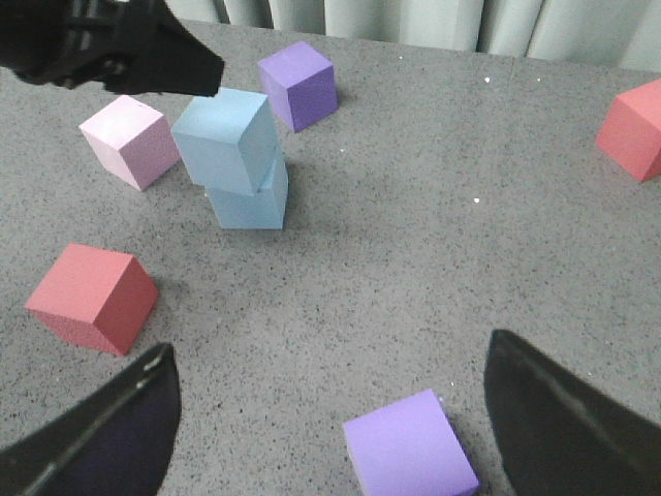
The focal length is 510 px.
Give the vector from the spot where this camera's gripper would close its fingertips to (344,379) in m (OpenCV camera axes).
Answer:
(0.010, 0.078, 0.275)

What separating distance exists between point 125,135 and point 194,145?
130mm

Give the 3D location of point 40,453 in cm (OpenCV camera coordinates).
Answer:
(-4.1, 3.1, 7.3)

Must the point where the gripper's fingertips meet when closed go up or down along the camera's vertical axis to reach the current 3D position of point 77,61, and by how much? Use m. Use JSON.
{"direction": "up", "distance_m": 0.118}

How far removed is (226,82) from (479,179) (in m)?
0.329

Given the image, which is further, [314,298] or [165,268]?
[165,268]

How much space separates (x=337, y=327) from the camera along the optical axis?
1.373ft

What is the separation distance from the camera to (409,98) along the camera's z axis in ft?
1.919

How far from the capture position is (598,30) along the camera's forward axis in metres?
0.588

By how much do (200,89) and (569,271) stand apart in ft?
1.080

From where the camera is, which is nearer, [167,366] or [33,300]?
[167,366]

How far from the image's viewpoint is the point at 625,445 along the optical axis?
7.0cm

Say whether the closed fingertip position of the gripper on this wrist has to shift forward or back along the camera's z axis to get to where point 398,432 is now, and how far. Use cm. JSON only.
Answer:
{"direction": "forward", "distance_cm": 19.0}

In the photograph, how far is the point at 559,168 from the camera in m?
0.503

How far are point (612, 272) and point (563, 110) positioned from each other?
0.676ft

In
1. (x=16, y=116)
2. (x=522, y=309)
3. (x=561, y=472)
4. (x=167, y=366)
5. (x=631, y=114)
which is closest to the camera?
(x=561, y=472)

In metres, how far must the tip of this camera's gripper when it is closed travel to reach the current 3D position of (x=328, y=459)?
0.271

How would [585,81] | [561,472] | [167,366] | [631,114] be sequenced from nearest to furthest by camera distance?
[561,472], [167,366], [631,114], [585,81]

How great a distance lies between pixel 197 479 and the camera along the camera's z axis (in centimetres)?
35.7

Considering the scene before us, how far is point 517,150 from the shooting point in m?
0.523

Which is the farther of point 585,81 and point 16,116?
point 16,116

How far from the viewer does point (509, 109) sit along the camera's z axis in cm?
55.9

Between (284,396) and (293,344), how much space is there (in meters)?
0.042

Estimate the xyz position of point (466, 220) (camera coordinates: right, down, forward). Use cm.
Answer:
(12.9, -1.4, 47.4)

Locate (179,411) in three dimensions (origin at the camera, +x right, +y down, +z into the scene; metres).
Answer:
(-0.033, 0.039, 0.114)

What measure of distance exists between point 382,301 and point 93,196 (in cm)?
32.0

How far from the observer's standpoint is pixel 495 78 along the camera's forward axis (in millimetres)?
592
